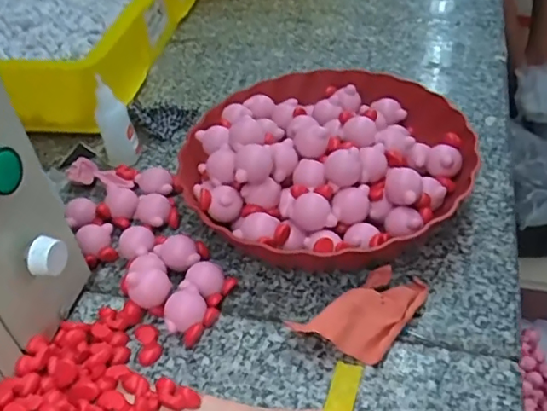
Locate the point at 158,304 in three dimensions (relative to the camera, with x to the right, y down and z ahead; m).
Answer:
(-0.083, 0.071, 0.413)

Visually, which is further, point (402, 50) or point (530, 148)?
point (530, 148)

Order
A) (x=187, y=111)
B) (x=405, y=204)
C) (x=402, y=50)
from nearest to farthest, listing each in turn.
(x=405, y=204)
(x=187, y=111)
(x=402, y=50)

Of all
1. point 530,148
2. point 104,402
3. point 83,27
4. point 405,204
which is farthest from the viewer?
point 530,148

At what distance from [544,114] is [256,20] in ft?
3.675

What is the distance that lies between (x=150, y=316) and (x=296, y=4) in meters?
0.593

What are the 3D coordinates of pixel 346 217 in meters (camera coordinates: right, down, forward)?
(0.056, 0.009, 0.440)

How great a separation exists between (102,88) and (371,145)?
0.258 m

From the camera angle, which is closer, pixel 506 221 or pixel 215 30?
pixel 506 221

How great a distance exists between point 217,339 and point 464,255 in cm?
20.3

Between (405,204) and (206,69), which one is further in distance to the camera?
(206,69)

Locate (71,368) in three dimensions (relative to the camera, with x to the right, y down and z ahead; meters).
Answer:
(-0.128, 0.104, 0.366)

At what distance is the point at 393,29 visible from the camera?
76.1cm

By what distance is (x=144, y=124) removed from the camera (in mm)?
611

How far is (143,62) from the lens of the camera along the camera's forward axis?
0.711m

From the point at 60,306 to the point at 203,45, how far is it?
0.474 metres

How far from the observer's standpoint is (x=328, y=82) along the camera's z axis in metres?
0.580

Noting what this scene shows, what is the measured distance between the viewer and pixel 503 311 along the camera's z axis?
40.9cm

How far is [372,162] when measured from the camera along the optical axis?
1.552 feet

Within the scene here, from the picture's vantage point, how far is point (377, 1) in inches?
33.63

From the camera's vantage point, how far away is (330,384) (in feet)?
1.220

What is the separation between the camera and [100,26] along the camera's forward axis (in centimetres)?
78.7

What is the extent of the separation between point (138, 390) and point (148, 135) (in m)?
0.316
